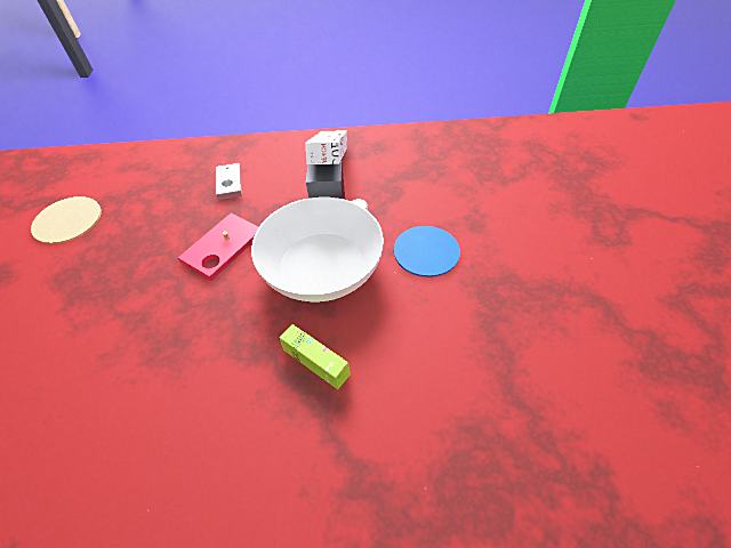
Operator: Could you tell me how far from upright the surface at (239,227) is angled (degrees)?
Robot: 90°
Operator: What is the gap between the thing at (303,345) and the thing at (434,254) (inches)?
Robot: 6.8 inches
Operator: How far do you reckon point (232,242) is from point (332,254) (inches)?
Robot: 6.0 inches
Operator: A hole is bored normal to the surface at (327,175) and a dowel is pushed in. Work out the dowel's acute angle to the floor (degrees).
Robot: 89°
